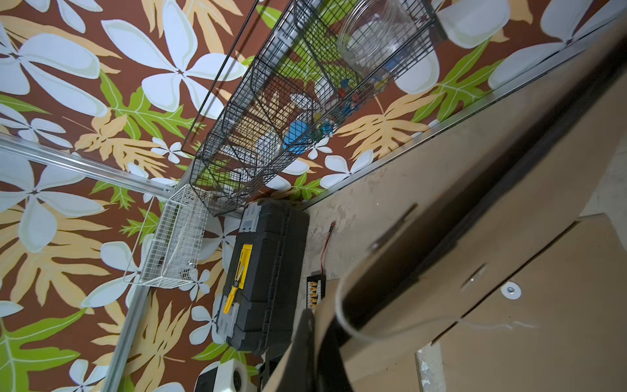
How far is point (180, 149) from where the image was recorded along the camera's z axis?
604 mm

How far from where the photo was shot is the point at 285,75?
1.423 ft

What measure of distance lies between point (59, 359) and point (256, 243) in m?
0.490

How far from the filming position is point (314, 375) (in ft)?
0.211

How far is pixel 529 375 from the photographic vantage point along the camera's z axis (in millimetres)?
303

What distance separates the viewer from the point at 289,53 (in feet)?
1.304

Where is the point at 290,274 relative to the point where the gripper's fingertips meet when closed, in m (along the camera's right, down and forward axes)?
(-0.070, 0.183, 0.603)

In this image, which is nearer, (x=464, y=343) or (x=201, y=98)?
(x=464, y=343)

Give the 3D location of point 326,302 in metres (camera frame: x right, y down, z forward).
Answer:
(0.006, 0.039, 0.085)

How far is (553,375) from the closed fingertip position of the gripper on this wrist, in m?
0.406

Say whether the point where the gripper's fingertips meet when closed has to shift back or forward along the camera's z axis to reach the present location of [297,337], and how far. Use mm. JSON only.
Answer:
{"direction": "back", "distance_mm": 18}

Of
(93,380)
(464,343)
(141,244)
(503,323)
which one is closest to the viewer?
(503,323)

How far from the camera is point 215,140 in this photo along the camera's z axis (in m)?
0.533

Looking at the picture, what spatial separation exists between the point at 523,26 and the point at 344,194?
489 millimetres

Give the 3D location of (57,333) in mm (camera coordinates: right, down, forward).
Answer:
(-596, 300, 513)

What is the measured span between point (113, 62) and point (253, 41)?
10.49 inches

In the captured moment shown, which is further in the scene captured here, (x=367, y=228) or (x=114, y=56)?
(x=367, y=228)

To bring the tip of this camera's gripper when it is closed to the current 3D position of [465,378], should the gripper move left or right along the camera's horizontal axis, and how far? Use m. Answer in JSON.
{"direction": "right", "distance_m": 0.245}

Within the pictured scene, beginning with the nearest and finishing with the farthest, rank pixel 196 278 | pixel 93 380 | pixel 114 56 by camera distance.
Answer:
pixel 114 56
pixel 93 380
pixel 196 278

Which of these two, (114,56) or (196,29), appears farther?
(114,56)

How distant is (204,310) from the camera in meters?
0.732

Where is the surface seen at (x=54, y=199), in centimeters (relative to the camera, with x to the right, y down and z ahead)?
(-69.0, 1.0, 58.8)

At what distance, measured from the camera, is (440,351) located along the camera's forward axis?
38.8 cm

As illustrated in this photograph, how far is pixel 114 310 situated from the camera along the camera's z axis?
590 mm

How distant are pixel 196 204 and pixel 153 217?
0.602 ft

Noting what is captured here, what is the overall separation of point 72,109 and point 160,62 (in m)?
0.273

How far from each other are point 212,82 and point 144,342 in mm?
668
